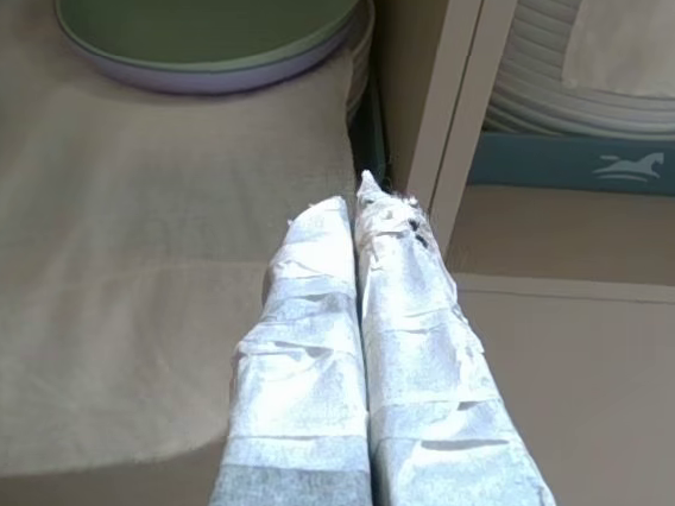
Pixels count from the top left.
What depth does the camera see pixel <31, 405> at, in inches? 16.0
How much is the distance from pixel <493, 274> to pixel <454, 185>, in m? 0.085
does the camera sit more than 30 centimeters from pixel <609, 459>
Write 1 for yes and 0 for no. 1
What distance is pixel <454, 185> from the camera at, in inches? 15.8
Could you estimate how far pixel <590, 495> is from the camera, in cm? 63.8
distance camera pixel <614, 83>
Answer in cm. 46.7
